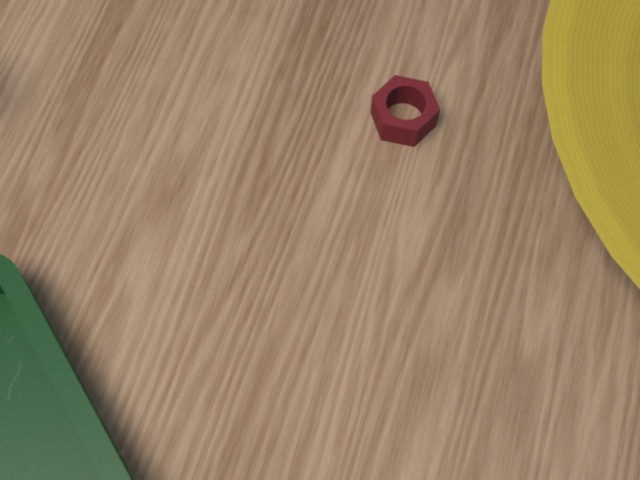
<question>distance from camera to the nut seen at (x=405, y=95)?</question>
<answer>Maybe 31.7 centimeters.</answer>
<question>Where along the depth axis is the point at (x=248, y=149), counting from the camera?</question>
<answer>About 31.3 centimeters from the camera.</answer>
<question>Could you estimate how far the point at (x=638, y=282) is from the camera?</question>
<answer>About 27.3 centimeters from the camera.</answer>
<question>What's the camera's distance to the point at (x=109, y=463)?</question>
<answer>It's roughly 24.9 centimeters from the lens.</answer>
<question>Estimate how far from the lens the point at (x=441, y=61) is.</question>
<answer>Depth: 32.9 centimeters.</answer>
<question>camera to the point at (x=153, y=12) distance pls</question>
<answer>33.6 centimeters, roughly.</answer>
